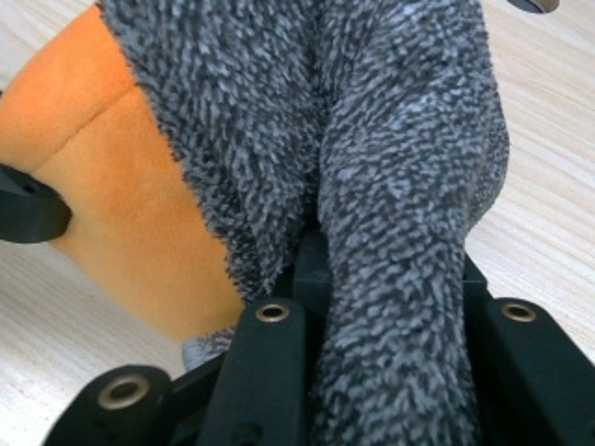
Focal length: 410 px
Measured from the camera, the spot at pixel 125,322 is 17.9 cm away.
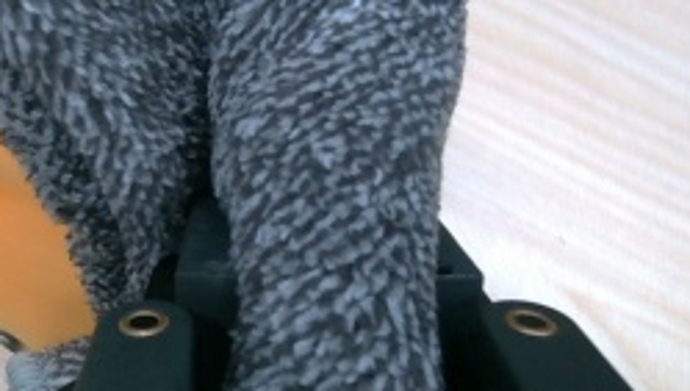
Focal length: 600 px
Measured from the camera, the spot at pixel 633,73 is 26.4 cm away.
